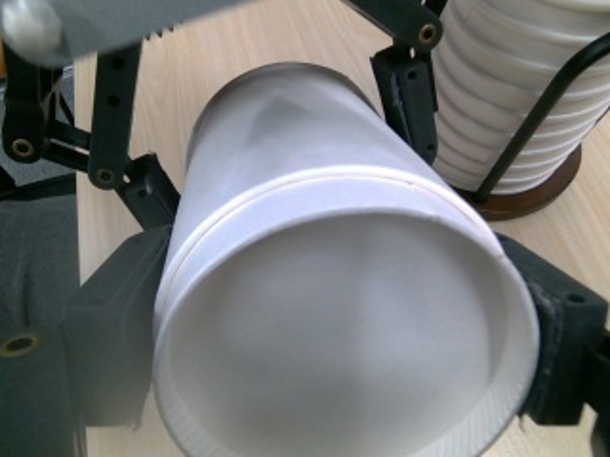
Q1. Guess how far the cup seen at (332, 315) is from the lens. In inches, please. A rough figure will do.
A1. Approximately 3 inches.

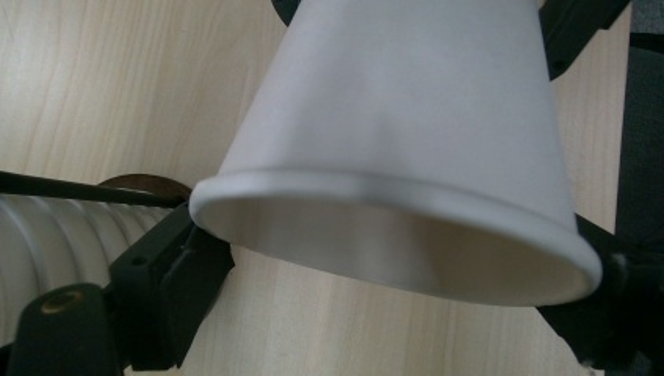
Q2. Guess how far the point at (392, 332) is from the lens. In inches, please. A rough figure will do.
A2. Approximately 8 inches.

